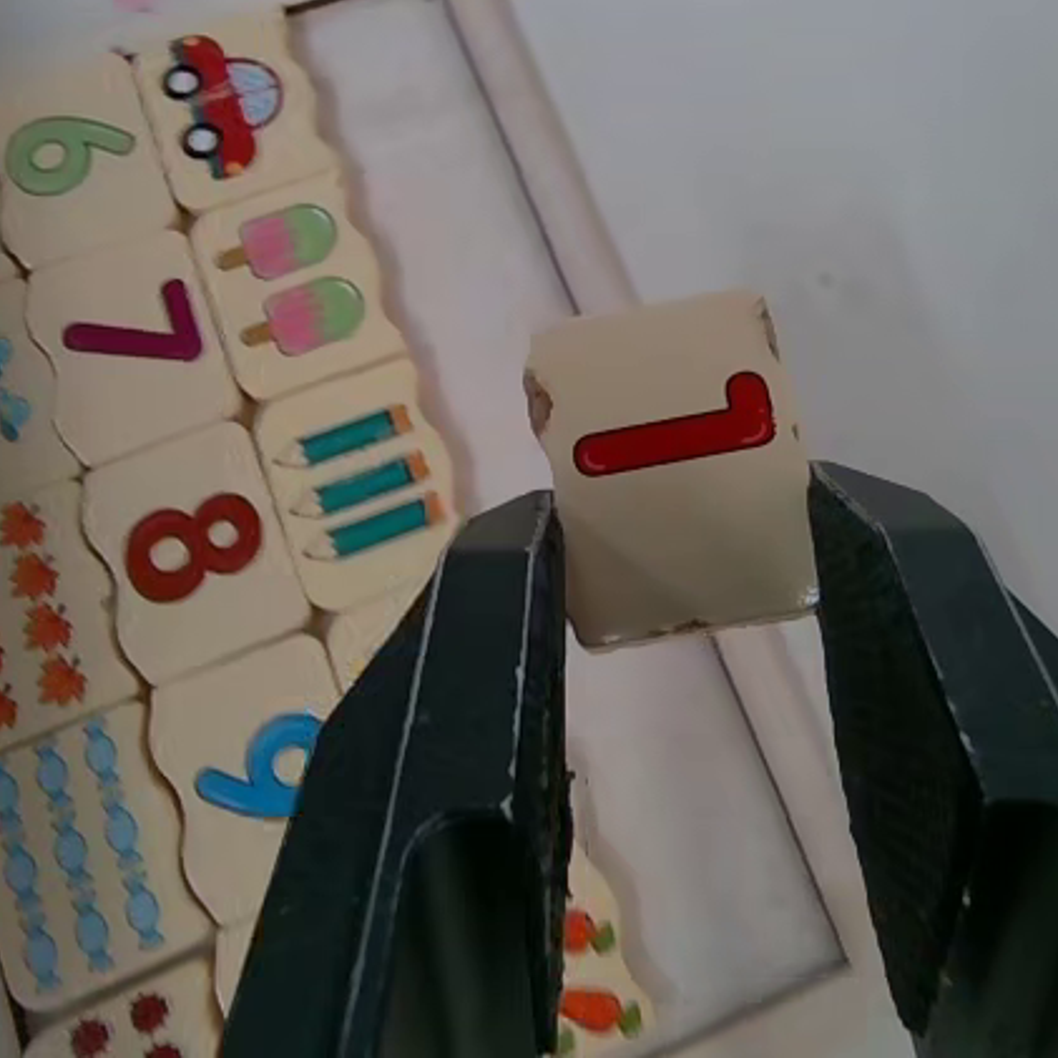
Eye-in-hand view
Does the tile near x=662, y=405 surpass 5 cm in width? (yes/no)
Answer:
No.
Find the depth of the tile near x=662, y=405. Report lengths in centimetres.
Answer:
Maybe 9.8 cm.
